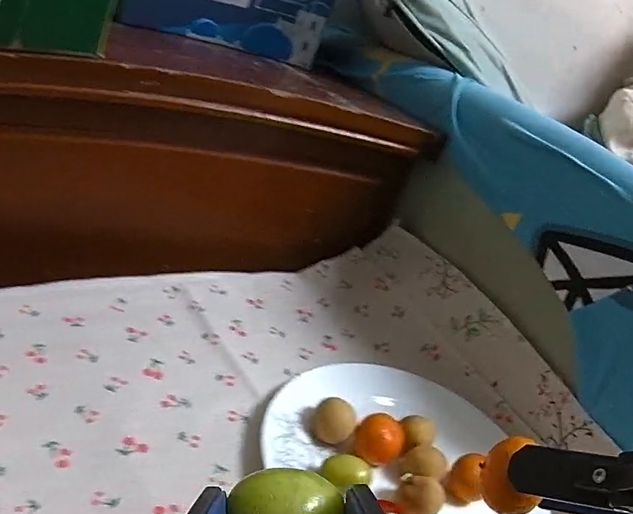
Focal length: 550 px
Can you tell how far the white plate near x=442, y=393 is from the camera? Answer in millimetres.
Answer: 404 mm
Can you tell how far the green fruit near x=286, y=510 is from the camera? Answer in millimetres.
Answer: 131 mm
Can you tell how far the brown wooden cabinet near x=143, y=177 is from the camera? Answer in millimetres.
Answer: 405 mm
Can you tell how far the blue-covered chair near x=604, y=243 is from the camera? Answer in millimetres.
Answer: 348 mm
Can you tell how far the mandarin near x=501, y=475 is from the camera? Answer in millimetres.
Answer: 189 mm
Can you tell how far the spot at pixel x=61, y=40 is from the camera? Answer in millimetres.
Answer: 315 mm
